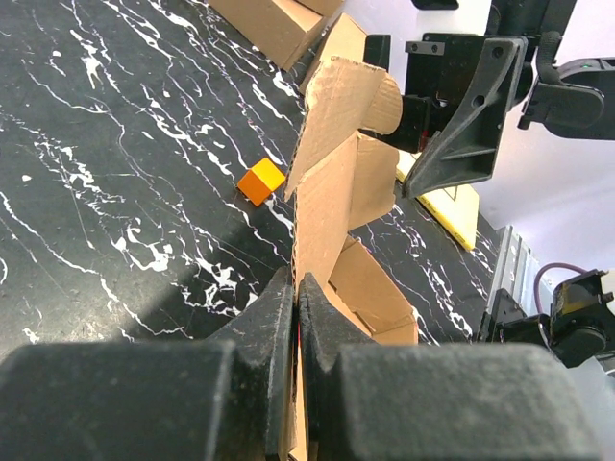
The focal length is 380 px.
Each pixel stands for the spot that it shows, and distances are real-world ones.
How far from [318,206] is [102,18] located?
33.1 cm

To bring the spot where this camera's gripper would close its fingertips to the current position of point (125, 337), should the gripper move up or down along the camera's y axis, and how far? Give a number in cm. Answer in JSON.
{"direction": "down", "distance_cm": 4.9}

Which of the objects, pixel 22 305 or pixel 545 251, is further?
pixel 545 251

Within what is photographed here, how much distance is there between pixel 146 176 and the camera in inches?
12.07

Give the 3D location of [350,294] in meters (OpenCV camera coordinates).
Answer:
(0.047, 0.059, 0.361)

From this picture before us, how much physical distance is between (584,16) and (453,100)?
15.86 inches

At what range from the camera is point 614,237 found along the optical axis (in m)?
0.647

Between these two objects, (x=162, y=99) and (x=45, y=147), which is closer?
(x=45, y=147)

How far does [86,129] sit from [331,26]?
42.0cm

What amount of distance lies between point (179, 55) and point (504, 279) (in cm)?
57.9

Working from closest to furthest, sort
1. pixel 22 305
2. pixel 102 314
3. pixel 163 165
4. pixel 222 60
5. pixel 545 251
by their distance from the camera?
pixel 22 305, pixel 102 314, pixel 163 165, pixel 222 60, pixel 545 251

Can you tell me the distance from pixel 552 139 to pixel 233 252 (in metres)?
0.581

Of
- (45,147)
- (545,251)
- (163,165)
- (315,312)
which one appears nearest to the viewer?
(315,312)

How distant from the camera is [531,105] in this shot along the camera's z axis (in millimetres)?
323

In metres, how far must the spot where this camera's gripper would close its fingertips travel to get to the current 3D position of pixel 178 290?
0.159

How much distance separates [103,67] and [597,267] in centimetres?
82.9

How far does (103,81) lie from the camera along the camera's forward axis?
323mm

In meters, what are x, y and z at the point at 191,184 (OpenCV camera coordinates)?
(-0.095, -0.042, 0.329)

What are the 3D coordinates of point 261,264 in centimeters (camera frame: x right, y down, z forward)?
(-3.4, 2.8, 33.5)

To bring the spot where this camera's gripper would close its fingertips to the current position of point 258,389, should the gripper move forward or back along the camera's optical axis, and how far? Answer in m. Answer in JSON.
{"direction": "back", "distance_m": 0.103}

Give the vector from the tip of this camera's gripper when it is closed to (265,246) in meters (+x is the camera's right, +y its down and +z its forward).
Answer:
(-0.030, -0.007, 0.198)

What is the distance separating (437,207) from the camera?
0.556 metres

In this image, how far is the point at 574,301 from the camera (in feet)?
1.388

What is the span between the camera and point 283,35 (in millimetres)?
464

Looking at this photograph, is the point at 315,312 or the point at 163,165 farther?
the point at 163,165

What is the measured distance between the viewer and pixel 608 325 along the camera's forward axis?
0.393 meters

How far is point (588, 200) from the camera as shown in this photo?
636 mm
